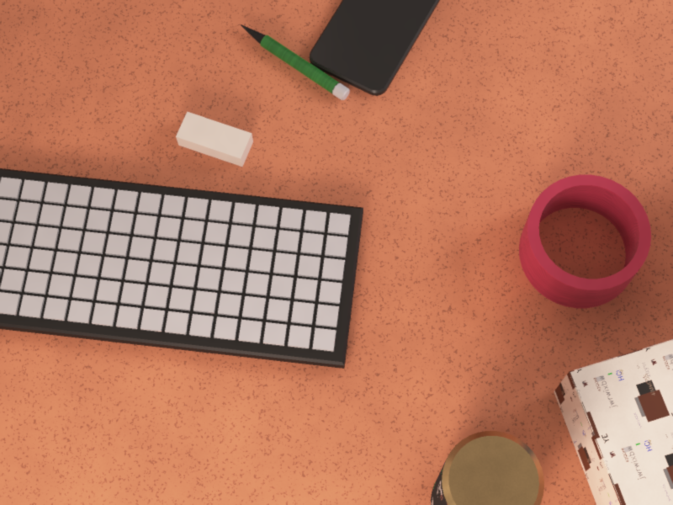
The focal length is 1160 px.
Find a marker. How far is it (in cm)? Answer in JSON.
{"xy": [299, 64], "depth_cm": 97.3}
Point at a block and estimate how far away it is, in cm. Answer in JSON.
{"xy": [214, 139], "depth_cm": 94.4}
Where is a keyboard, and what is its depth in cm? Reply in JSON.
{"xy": [177, 268], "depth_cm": 90.8}
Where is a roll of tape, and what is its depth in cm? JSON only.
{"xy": [601, 203], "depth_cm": 91.8}
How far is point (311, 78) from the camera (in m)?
0.97
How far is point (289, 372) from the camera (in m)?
0.90
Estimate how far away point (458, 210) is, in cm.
93.9
